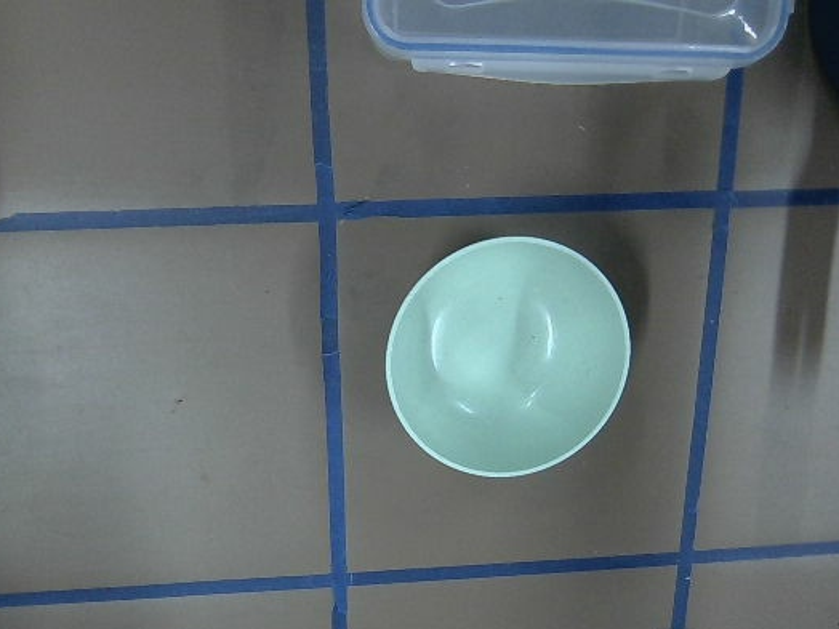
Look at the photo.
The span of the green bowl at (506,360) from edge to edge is 13.4 centimetres.
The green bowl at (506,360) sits 45.8 centimetres from the camera.
